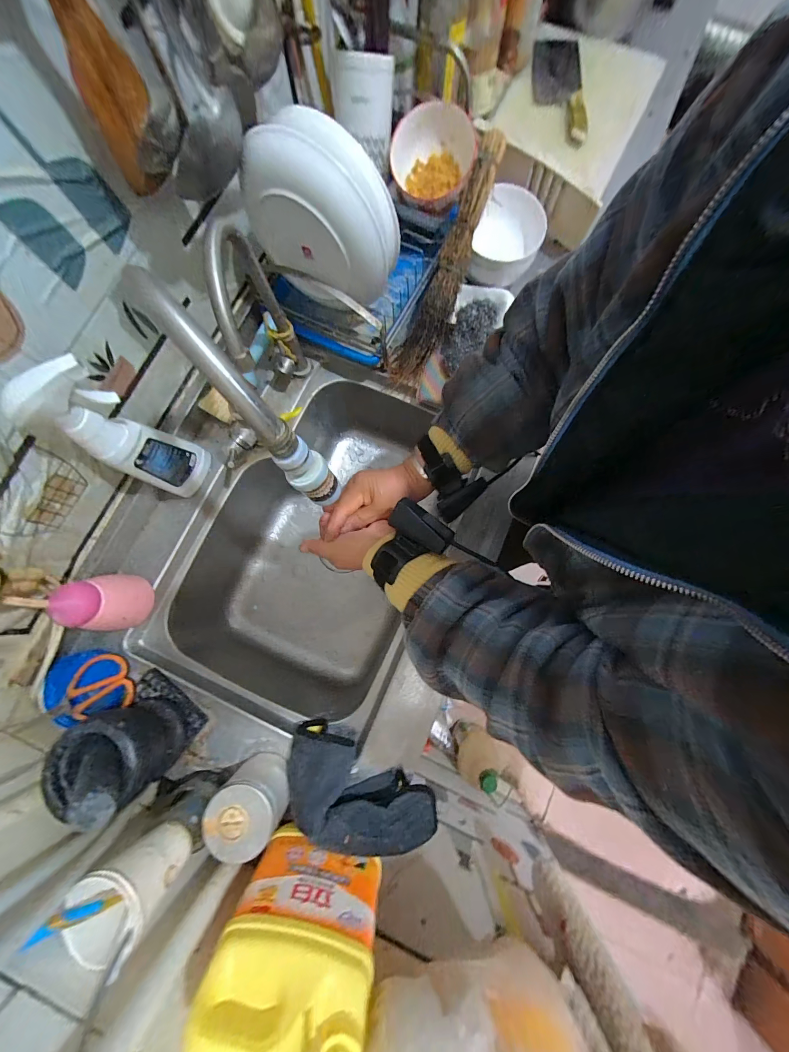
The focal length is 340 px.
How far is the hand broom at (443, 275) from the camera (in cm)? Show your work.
Edge pixels: (502, 133), (400, 387)
Physical size ~ 44.4 cm
Size in pixels = sqrt((502 - 400)**2 + (387 - 133)**2) = 274 px
Distance from the camera = focal length * physical size / size in pixels = 340 * 44.4 / 274 = 55.1 cm
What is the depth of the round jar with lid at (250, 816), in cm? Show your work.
Edge pixels: (279, 755), (216, 860)
Physical size ~ 16.2 cm
Size in pixels = sqrt((279 - 216)**2 + (860 - 755)**2) = 122 px
Distance from the camera = focal length * physical size / size in pixels = 340 * 16.2 / 122 = 45.1 cm
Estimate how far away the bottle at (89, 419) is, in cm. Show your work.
Edge pixels: (13, 378), (210, 469)
Physical size ~ 28.1 cm
Size in pixels = sqrt((210 - 13)**2 + (469 - 378)**2) = 217 px
Distance from the camera = focal length * physical size / size in pixels = 340 * 28.1 / 217 = 44.0 cm
